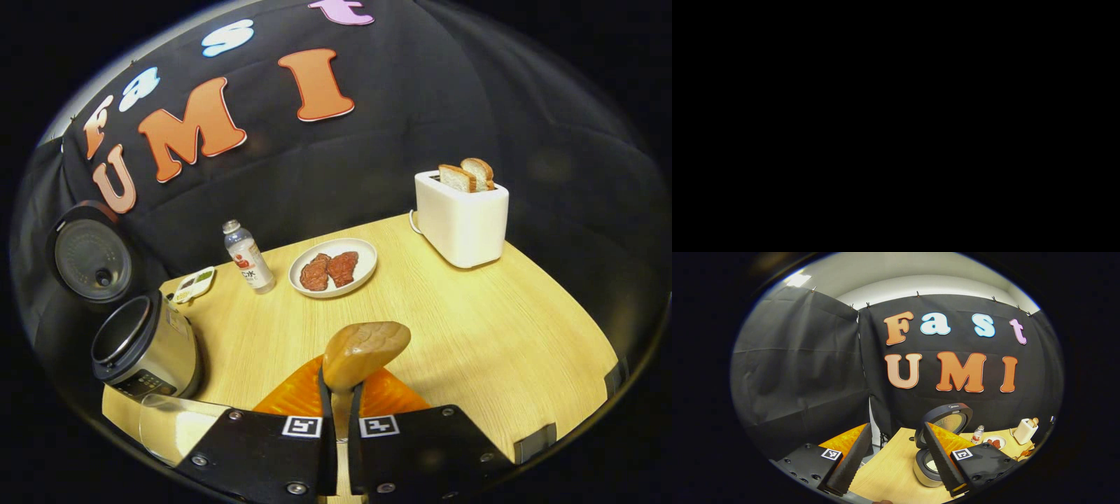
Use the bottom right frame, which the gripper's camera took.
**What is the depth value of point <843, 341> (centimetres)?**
approximately 81.6 cm

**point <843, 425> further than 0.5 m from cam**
yes

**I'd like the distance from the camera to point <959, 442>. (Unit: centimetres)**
approximately 8.4 cm

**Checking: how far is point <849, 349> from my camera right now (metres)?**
approximately 0.891 m

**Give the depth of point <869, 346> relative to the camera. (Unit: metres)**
approximately 1.010 m

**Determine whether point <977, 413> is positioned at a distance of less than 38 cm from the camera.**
no

